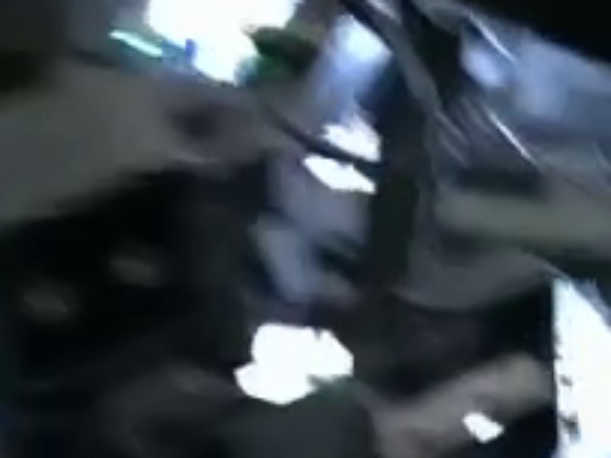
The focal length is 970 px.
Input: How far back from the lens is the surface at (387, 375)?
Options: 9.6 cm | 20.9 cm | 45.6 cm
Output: 20.9 cm
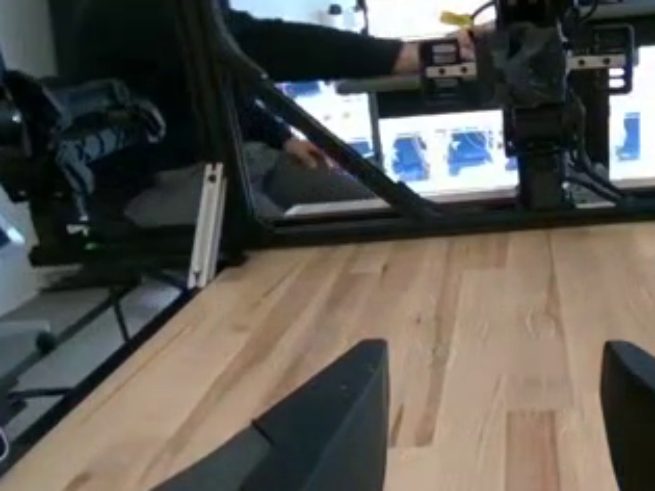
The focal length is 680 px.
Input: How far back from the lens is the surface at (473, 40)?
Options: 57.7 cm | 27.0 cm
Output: 57.7 cm
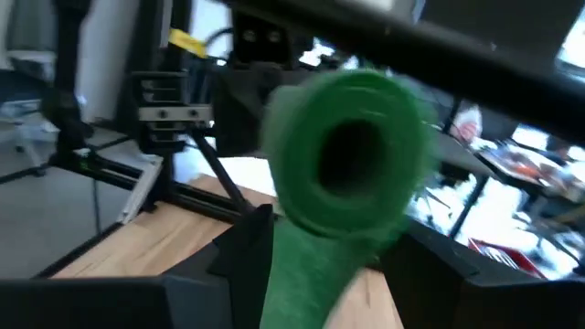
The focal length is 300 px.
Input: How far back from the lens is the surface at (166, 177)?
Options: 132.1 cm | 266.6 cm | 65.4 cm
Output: 65.4 cm
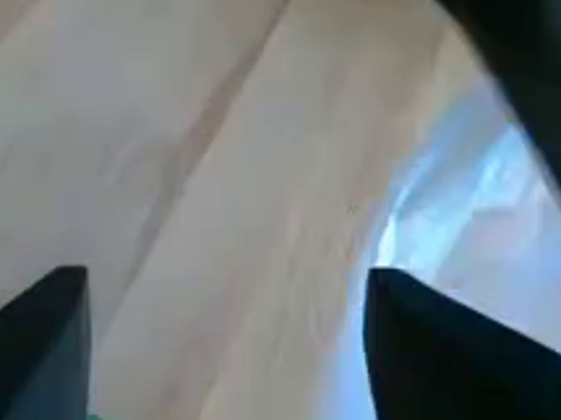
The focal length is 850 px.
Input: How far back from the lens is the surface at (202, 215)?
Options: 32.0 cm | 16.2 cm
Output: 32.0 cm
